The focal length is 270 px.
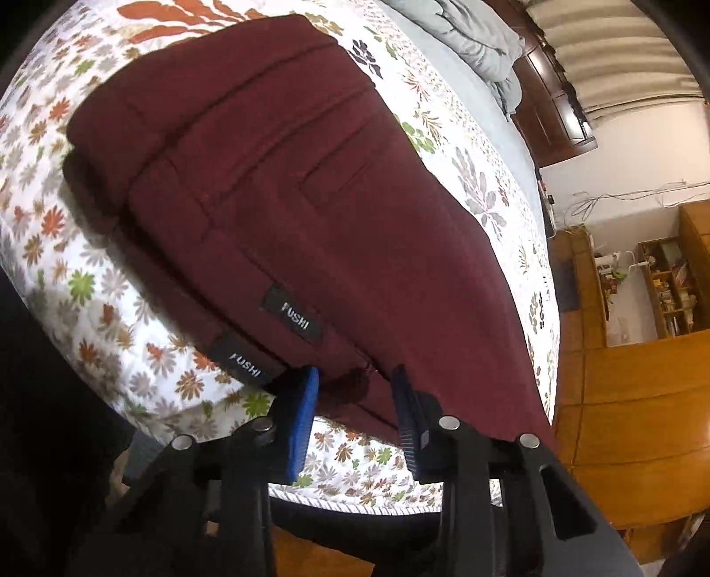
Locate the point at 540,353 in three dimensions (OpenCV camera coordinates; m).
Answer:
(0.406, 0.112, 0.487)

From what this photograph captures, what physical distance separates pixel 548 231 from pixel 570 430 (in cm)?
143.2

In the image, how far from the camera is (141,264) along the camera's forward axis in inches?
3.05

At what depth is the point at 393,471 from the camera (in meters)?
0.178

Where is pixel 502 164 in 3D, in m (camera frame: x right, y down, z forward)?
(0.405, -0.374, 0.595)

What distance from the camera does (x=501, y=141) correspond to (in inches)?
27.90

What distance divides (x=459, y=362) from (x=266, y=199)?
7.50 inches

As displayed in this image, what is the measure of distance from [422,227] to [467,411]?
17.2 centimetres

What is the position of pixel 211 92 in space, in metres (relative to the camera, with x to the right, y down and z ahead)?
(-0.059, -0.087, 0.076)

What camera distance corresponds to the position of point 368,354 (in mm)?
137

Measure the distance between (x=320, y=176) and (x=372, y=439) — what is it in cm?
16.3

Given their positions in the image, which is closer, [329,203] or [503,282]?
[329,203]

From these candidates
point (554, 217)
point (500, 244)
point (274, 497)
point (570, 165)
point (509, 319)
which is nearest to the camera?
point (274, 497)

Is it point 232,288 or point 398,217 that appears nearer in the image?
point 232,288

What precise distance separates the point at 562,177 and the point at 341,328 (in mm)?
2391

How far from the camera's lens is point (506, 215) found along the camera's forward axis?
1.510 ft

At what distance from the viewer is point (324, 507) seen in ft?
0.491

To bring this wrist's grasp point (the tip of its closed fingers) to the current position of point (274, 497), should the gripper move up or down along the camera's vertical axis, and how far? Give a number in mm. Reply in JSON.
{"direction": "down", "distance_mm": 87}

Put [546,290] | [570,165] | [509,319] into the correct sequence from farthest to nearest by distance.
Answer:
[570,165] > [546,290] > [509,319]

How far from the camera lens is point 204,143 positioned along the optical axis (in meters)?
0.079

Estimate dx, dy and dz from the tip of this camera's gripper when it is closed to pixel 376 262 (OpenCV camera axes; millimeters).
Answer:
(13, -57, 25)

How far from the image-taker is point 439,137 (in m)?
0.337

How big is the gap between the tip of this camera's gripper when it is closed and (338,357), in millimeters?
13

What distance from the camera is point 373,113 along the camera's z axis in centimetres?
15.6

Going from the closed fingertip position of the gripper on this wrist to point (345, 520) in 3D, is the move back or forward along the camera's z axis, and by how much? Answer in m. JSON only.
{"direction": "forward", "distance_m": 0.026}

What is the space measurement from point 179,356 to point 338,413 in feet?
0.281

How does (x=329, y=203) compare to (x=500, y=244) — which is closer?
(x=329, y=203)
